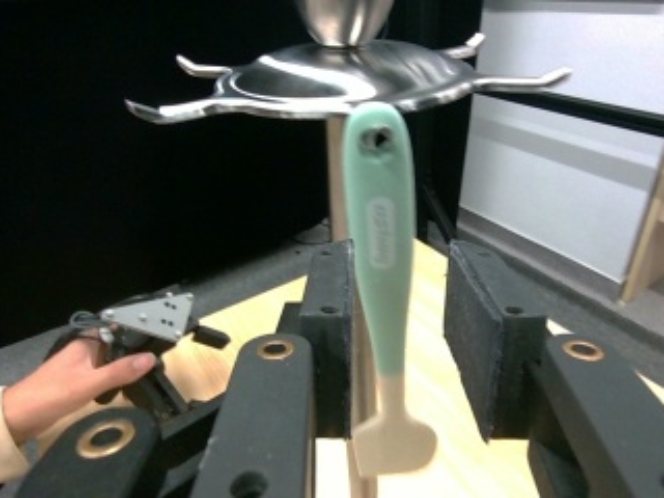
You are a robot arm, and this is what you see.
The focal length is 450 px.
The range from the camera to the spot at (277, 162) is 1.60 m.
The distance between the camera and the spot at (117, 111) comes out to 1.24 m.
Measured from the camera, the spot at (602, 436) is 0.05 m away.
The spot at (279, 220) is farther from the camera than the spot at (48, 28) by 0.62 m.
